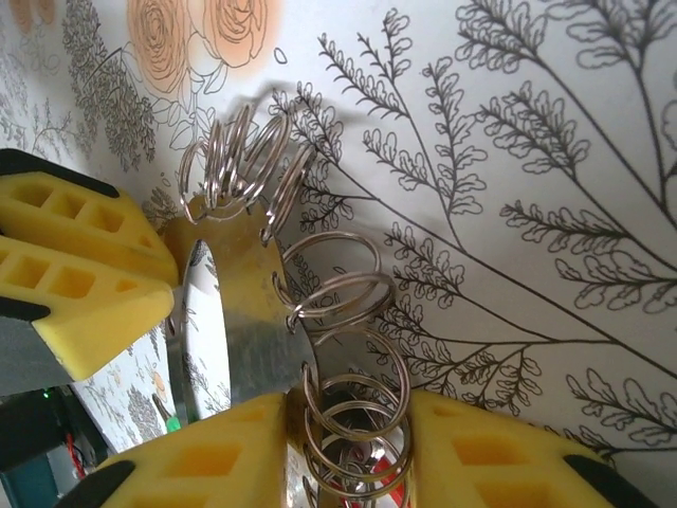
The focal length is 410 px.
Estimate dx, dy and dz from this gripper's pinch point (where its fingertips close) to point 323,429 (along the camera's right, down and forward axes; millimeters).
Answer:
(-5, 5, 3)

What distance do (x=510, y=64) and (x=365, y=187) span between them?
0.035 m

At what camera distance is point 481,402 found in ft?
0.264

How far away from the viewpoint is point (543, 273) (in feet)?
0.217

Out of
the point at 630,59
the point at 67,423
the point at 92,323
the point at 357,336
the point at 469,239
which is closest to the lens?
the point at 630,59

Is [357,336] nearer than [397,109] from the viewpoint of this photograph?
No

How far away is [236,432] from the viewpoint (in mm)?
72

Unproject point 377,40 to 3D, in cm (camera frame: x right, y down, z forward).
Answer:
(0.7, -3.9, 7.6)

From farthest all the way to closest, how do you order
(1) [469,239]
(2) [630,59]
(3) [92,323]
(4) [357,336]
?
(3) [92,323] → (4) [357,336] → (1) [469,239] → (2) [630,59]

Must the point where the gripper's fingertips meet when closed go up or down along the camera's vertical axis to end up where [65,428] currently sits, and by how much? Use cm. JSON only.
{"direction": "down", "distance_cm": 13.7}

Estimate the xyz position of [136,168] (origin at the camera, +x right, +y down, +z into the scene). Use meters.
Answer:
(-0.081, -0.034, 0.162)

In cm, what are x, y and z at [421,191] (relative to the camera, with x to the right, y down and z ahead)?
(1.5, -1.2, 7.8)

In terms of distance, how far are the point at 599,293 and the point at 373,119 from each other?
0.162 ft

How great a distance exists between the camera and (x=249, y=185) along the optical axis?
0.359 feet

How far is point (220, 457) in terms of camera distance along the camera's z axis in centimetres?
7.1

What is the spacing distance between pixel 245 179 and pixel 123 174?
9.3 cm

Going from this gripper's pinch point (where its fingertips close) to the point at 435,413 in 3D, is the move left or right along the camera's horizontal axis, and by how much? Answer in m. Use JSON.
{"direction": "right", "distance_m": 0.017}

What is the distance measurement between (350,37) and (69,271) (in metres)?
0.108

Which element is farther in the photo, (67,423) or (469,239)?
(67,423)

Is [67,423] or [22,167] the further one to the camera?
[67,423]

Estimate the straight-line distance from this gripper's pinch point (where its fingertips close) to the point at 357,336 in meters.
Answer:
0.017

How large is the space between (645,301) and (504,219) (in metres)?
0.023

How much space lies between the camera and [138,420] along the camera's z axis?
0.262 m

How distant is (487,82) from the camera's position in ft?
0.211

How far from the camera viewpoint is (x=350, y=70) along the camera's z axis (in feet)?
0.266

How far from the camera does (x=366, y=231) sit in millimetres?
89

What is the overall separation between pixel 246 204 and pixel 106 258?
67 millimetres
